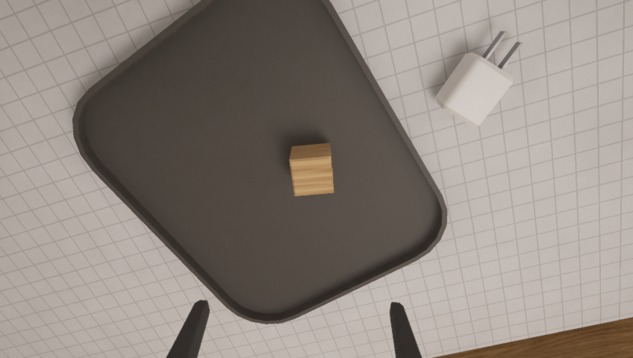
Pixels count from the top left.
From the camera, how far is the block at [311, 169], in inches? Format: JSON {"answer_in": 10.1}
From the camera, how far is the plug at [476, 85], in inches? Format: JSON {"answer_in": 9.4}
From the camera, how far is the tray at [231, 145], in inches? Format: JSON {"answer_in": 11.0}
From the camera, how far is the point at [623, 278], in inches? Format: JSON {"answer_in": 12.9}
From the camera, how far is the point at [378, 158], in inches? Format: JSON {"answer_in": 11.1}
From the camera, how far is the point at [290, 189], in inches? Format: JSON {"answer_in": 11.5}
